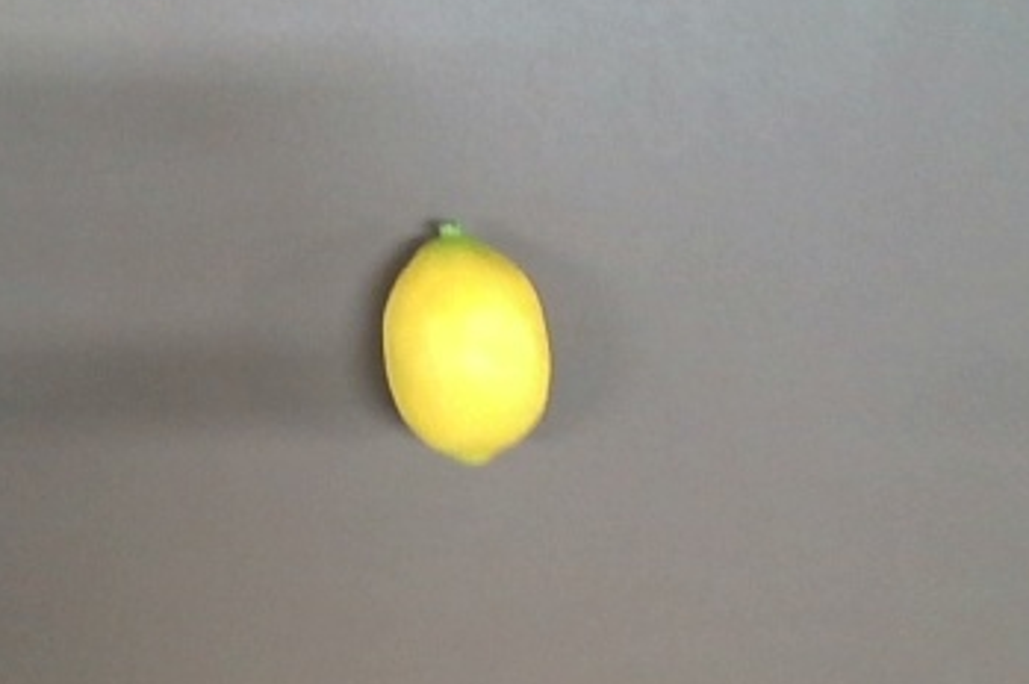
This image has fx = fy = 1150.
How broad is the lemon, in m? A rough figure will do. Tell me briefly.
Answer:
About 0.07 m across.
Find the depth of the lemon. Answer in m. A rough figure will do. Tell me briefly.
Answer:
About 0.40 m.
